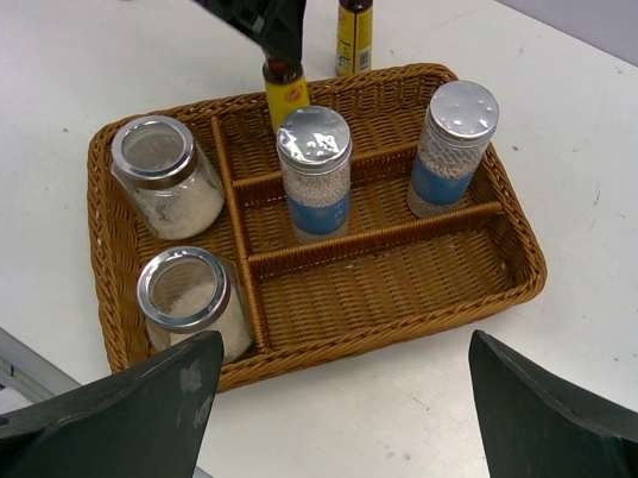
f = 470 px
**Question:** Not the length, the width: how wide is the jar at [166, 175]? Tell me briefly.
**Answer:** 7.6 cm or so.

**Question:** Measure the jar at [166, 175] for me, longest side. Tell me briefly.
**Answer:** Estimated 11.2 cm.

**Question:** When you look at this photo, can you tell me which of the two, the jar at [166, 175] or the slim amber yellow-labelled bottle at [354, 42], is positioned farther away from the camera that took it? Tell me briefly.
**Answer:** the slim amber yellow-labelled bottle

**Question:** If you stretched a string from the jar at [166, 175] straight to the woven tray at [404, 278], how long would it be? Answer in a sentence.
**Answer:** They're about 24.2 cm apart.

